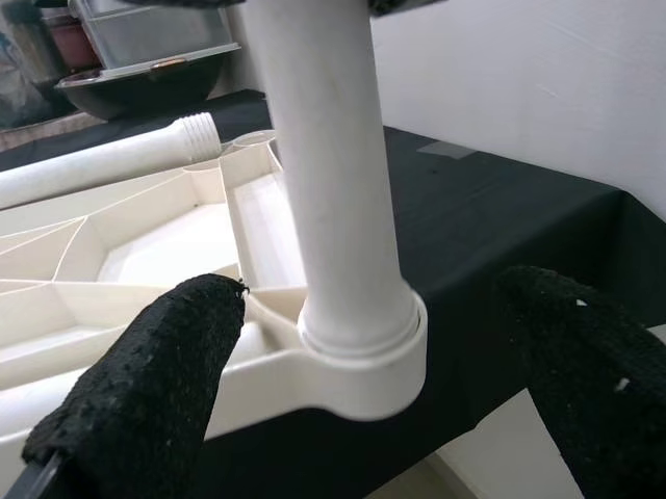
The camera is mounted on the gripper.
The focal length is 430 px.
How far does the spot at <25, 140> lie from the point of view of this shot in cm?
About 105.8 cm.

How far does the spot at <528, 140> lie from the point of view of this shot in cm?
About 37.9 cm.

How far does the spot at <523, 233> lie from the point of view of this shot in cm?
About 29.2 cm.

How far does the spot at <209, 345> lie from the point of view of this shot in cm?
About 8.3 cm.

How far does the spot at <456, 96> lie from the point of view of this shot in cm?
About 43.2 cm.

